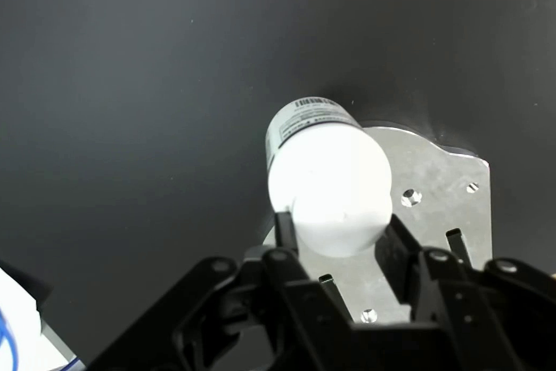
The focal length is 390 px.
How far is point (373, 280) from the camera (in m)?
0.344
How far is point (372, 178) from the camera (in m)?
0.156
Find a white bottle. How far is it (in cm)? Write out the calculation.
Location: (328, 161)
Edge pixels: (290, 212), (368, 135)
Apparent size = √((368 − 290)² + (212 − 135)²) = 110 px
Physical size ≈ 4.5 cm
Distance = focal length × physical size / apparent size = 390 × 4.5 / 110 = 16.0 cm
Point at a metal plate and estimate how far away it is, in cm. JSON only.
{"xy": [444, 174], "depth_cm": 29.8}
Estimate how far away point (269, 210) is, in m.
0.340
